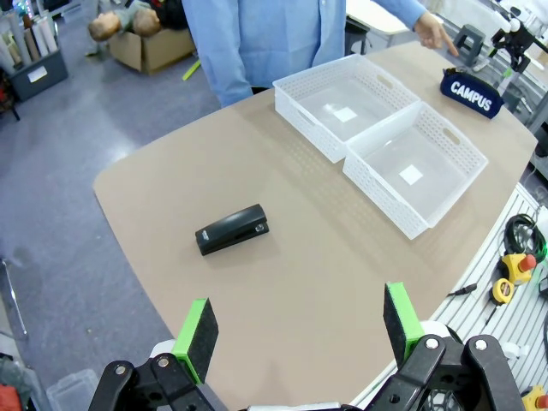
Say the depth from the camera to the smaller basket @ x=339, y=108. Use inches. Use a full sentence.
The smaller basket @ x=339, y=108 appears at a camera distance of 27.8 in.
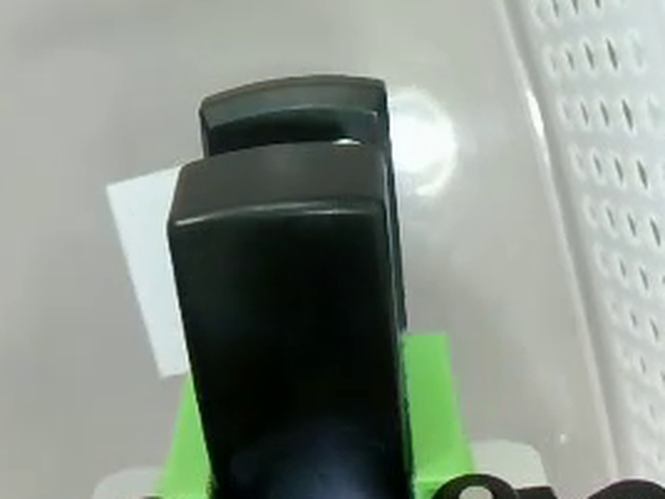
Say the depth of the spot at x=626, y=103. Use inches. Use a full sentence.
The spot at x=626, y=103 appears at a camera distance of 6.5 in.
